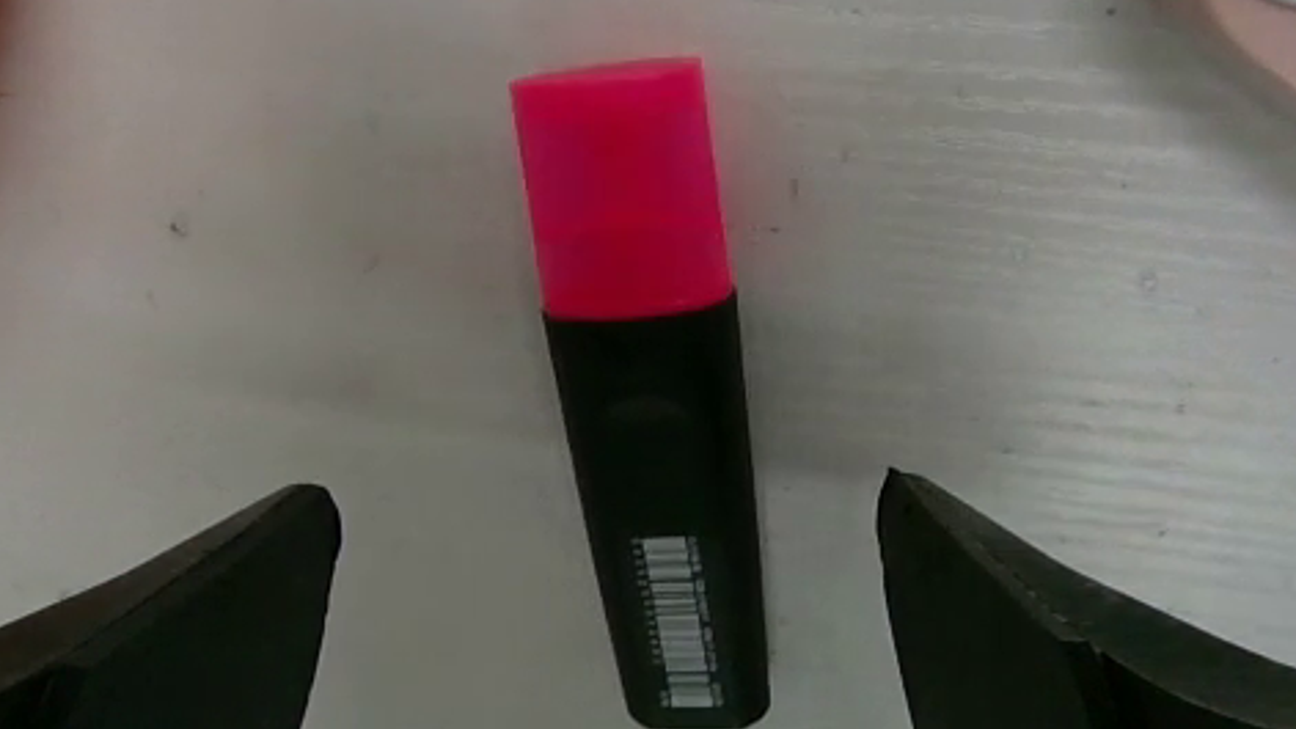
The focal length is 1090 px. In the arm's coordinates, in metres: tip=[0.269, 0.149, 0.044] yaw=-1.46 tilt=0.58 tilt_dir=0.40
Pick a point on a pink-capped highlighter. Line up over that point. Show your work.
Pink-capped highlighter: pixel (617, 136)
Spot straight below the gripper: (616, 480)
Error right in the image ≈ 0.002 m
Error up in the image ≈ 0.048 m
Image right, in the arm's axes = (cos(yaw), sin(yaw)) = (cos(-1.46), sin(-1.46)) = (0.111, -0.994)
Image up, in the arm's axes = (-sin(yaw), cos(yaw)) = (0.994, 0.111)
Move = error right × image right + error up × image up = 0.002 × (0.111, -0.994) + 0.048 × (0.994, 0.111) = (0.048, 0.003) m
New position = tip + move = (0.269, 0.149) + (0.048, 0.003) = (0.317, 0.152) m
Distance to move = √(0.048² + 0.003²) = 0.048 m
Lined up before the move (within 0.02 m)? 0.048 ≥ 0.02, so no
